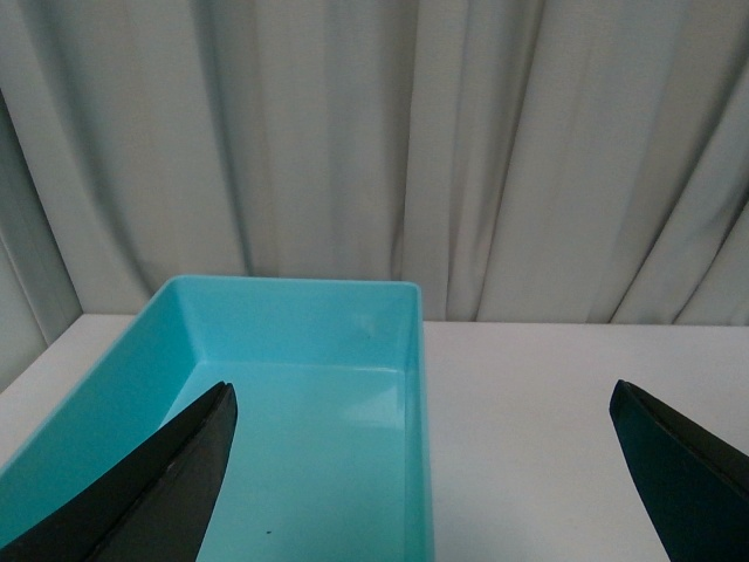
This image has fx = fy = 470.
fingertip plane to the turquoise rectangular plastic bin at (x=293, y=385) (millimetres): 270
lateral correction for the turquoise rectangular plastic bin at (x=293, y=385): left
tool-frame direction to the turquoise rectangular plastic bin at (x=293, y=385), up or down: down
